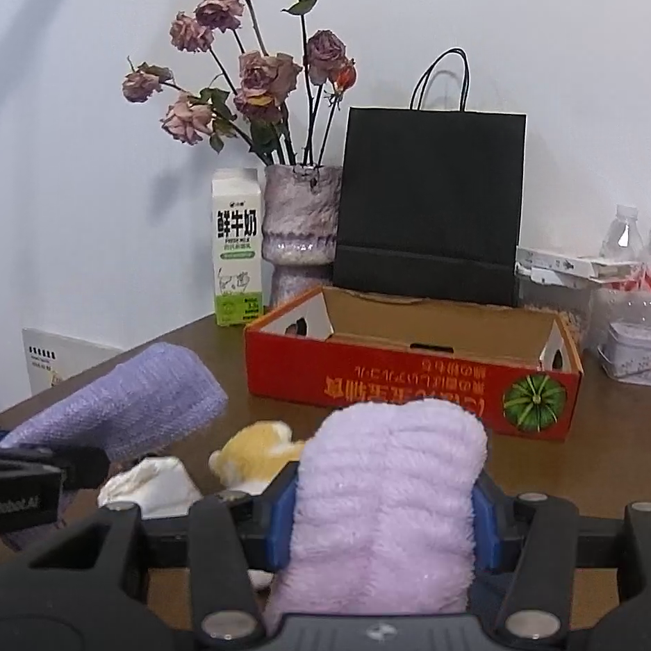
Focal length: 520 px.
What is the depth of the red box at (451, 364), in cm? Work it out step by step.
Physical size ≈ 32.4 cm
Endpoints: (245, 340), (580, 379)
Size in the image = √((580 - 245)² + (379 - 340)²) = 337 px
Distance = focal length × physical size / size in the image = 520 × 32.4 / 337 = 50.0 cm
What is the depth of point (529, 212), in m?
0.741
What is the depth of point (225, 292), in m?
0.745
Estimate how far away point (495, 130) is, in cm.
61.3
